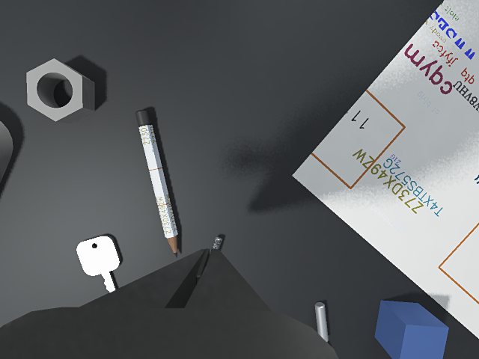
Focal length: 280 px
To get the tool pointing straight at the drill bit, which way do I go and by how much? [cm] The in-plane displacement between the gripper axis and the drill bit amounts to 7.6cm to the right and 6.8cm down.
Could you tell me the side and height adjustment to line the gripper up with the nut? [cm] Along its own axes, the gripper should go toward the nut by 10.5cm to the left and 9.7cm up.
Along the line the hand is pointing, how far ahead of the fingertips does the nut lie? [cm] In the gripper's forward direction, the gap from the tips to the nut measures 3.1cm.
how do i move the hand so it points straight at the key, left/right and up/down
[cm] In the plane at right angles to the fingers, the tool must move to align with the key by 8.2cm to the left and 1.8cm down.
